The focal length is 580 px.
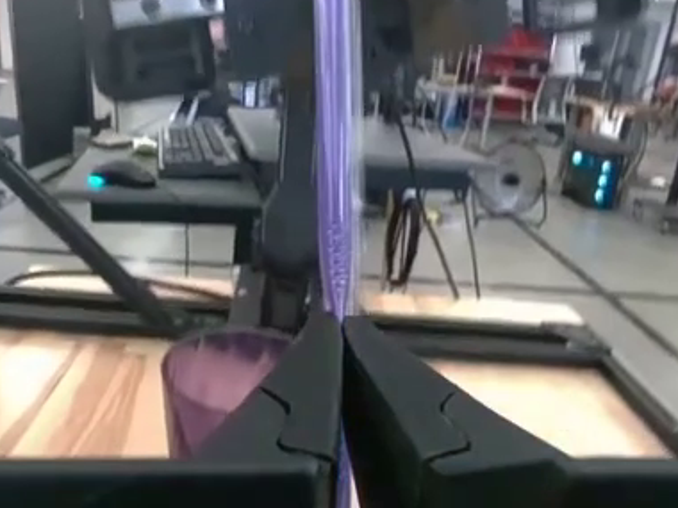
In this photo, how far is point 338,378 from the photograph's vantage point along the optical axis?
0.078 meters

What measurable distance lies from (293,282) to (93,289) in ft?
0.861

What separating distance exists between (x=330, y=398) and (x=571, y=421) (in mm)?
586

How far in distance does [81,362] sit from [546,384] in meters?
0.503

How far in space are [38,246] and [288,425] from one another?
324.5 cm

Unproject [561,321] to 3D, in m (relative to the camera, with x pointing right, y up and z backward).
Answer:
(0.279, -0.085, -0.757)

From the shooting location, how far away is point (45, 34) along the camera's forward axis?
140.62 inches

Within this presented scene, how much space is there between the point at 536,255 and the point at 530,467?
4.039m

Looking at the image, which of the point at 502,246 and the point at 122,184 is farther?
the point at 502,246

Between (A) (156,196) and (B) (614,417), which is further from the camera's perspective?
(A) (156,196)

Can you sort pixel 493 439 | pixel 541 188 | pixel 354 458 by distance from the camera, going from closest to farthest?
pixel 493 439
pixel 354 458
pixel 541 188

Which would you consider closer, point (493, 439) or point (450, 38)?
point (493, 439)

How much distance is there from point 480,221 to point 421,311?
3830 millimetres

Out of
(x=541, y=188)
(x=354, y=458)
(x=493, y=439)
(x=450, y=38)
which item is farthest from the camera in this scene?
(x=541, y=188)

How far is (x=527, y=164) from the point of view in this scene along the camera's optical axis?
4651mm

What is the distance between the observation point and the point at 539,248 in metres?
4.007

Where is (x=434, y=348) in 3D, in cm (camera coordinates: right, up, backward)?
(10.7, -10.8, -67.5)

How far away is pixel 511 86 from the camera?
16.866 ft

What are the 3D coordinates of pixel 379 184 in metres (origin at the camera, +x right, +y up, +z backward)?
(0.075, 0.135, -1.122)

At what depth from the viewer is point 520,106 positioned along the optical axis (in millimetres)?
5198

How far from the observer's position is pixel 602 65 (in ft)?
16.282

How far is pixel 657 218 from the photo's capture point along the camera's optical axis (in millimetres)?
4796

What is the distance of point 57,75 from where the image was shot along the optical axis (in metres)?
3.728
